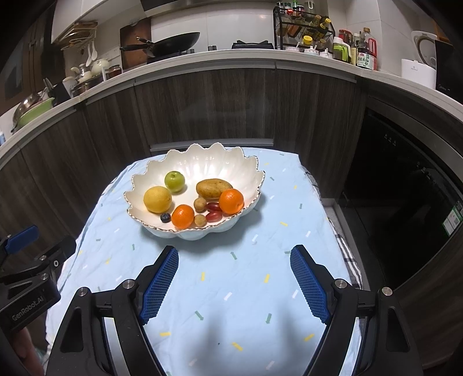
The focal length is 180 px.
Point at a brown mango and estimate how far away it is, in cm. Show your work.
Location: (213, 188)
Opposite edges: (196, 190), (231, 188)
Size in pixels = √((231 − 196)² + (190 − 188)²) = 35 px
Actual size ≈ 7.2 cm
Depth = focal length × actual size / size in pixels = 180 × 7.2 / 35 = 37.0 cm
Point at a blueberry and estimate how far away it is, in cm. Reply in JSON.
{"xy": [165, 217], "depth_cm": 32.8}
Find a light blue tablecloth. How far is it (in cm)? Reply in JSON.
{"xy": [231, 277], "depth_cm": 25.1}
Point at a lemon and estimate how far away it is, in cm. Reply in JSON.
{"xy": [157, 199], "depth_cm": 32.8}
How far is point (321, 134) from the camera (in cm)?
68.1
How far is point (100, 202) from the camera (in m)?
0.384
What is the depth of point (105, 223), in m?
0.332
